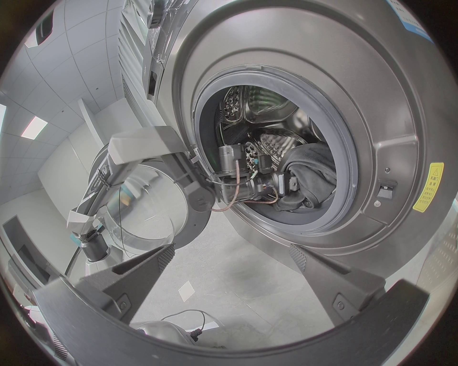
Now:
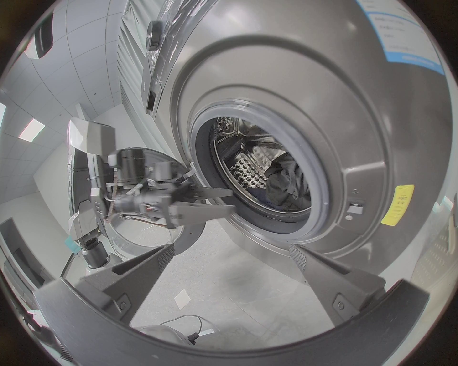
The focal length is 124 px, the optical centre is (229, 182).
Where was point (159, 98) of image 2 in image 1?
[160, 79]
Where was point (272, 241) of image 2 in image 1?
[282, 234]
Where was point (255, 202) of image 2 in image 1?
hidden
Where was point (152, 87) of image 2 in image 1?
[152, 67]
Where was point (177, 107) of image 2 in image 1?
[180, 85]
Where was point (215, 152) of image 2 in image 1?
[221, 137]
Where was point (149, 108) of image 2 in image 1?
[151, 92]
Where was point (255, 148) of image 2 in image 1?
[262, 136]
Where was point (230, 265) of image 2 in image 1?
[236, 258]
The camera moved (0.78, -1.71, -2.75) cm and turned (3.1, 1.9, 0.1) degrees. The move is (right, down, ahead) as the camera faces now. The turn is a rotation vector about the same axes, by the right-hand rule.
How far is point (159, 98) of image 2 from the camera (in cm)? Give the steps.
Match in image 1: (160, 79)
Lens distortion: too large to triangulate
Depth by eye: about 23.7 cm
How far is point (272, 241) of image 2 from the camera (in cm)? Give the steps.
Match in image 1: (282, 234)
Lens distortion: too large to triangulate
Depth by eye: about 31.9 cm
